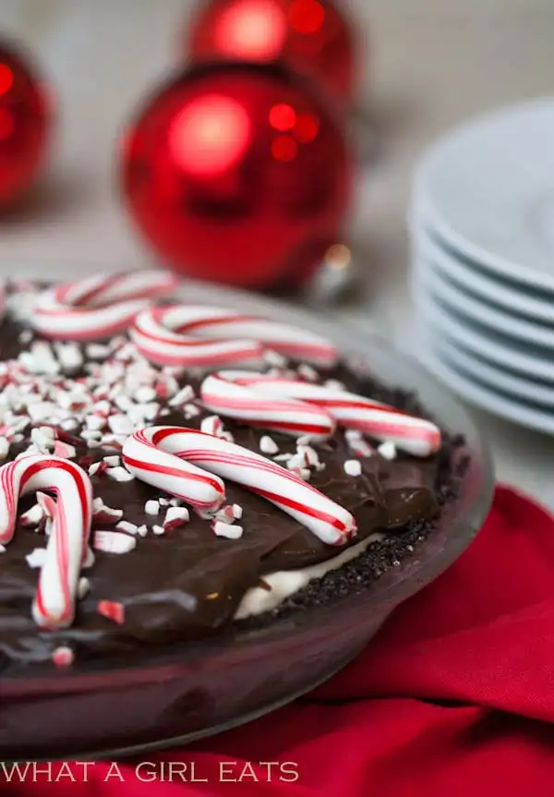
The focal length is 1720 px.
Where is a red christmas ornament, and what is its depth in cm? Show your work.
Position in the image: (238, 175)
Edge pixels: (151, 99), (325, 250)
Size in the image = √((325 − 151)² + (250 − 99)²) = 230 px
Real size ≈ 7.0 cm
Depth = focal length × real size ÷ size in the image = 1720 × 7.0 ÷ 230 = 52.3 cm
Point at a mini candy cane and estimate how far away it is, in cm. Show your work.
Position in the image: (332, 404)
Edge pixels: (207, 379), (439, 436)
Size in the image = √((439 − 207)² + (436 − 379)²) = 239 px
Real size ≈ 5.7 cm
Depth = focal length × real size ÷ size in the image = 1720 × 5.7 ÷ 239 = 41.0 cm
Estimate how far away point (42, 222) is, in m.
0.592
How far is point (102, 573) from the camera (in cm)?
35.1
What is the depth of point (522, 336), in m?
0.434
